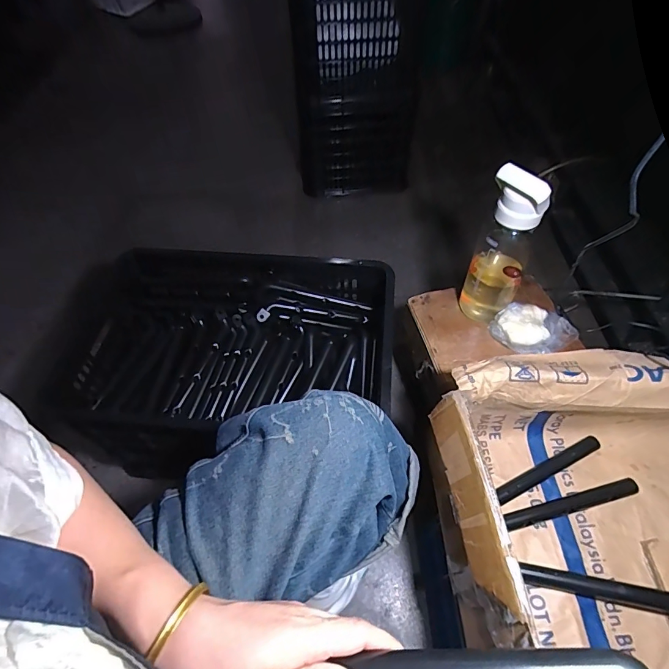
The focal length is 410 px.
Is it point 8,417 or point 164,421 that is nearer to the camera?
point 8,417

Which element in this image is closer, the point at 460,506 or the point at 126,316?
the point at 460,506

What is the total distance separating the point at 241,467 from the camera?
42.9cm

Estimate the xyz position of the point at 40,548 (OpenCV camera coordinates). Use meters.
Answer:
(-0.142, 0.103, 0.199)

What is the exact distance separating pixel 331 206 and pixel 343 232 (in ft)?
0.33

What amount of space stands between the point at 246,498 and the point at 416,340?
0.50 metres

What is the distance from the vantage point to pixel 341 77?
106.4cm

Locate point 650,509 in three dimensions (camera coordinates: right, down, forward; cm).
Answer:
(44.3, 24.5, 57.6)

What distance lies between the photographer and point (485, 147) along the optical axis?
1281mm

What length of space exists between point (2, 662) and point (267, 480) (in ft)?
0.83

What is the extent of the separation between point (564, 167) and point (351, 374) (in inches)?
32.20

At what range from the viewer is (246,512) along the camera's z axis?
41.2 cm

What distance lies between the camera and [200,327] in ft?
2.55

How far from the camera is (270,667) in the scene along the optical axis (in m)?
0.24

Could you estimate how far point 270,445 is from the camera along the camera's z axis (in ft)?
1.39

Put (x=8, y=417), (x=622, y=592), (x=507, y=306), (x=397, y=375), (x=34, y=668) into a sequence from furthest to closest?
(x=397, y=375) → (x=507, y=306) → (x=622, y=592) → (x=8, y=417) → (x=34, y=668)

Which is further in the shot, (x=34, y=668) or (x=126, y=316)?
(x=126, y=316)

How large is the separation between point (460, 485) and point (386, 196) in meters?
1.07

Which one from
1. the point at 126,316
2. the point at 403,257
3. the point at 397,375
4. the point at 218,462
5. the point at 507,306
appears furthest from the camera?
the point at 403,257

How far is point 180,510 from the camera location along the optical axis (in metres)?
0.44

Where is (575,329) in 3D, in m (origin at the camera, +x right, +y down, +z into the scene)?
(0.421, -0.008, 0.721)

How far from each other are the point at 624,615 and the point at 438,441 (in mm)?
306

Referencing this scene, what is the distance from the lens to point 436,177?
52.64 inches
